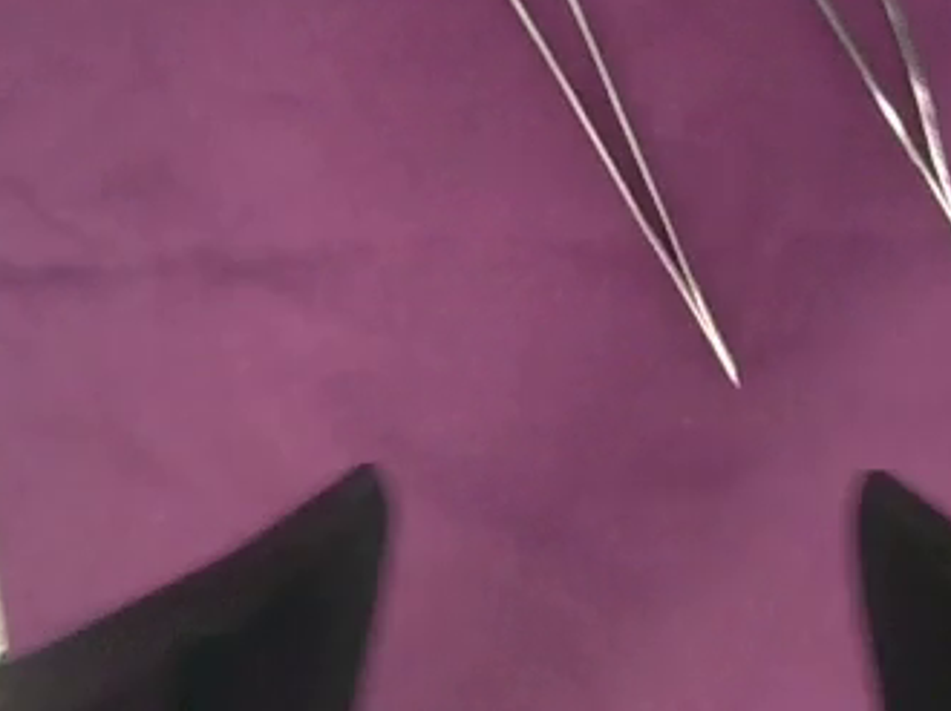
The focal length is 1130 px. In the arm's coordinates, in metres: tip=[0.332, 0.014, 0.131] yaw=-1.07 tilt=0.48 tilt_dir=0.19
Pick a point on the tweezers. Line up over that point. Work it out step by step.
Tweezers: pixel (661, 237)
Going straight down, the gripper lands at: (541, 229)
Error right in the picture ≈ 0.027 m
Error up in the picture ≈ -0.003 m
Picture right, in the arm's axes = (cos(yaw), sin(yaw)) = (cos(-1.07), sin(-1.07)) = (0.480, -0.877)
Picture up, in the arm's axes = (-sin(yaw), cos(yaw)) = (0.877, 0.480)
Move = error right × picture right + error up × picture up = 0.027 × (0.480, -0.877) + (-0.003) × (0.877, 0.480) = (0.010, -0.025) m
Goal = tip + move = (0.332, 0.014) + (0.010, -0.025) = (0.342, -0.011) m
Length of the move = √(0.010² + (-0.025)²) = 0.027 m
Already lined up (within 0.02 m)? 0.027 ≥ 0.02, so no
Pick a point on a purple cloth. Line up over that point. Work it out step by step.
Purple cloth: pixel (278, 217)
Going straight down, the gripper lands at: (541, 229)
Error right in the picture ≈ -0.058 m
Error up in the picture ≈ 0.005 m
Picture right, in the arm's axes = (cos(yaw), sin(yaw)) = (cos(-1.07), sin(-1.07)) = (0.480, -0.877)
Picture up, in the arm's axes = (-sin(yaw), cos(yaw)) = (0.877, 0.480)
Move = error right × picture right + error up × picture up = -0.058 × (0.480, -0.877) + 0.005 × (0.877, 0.480) = (-0.023, 0.053) m
Goal = tip + move = (0.332, 0.014) + (-0.023, 0.053) = (0.309, 0.067) m
Length of the move = √((-0.023)² + 0.053²) = 0.058 m
Already lined up (within 0.02 m)? 0.058 ≥ 0.02, so no
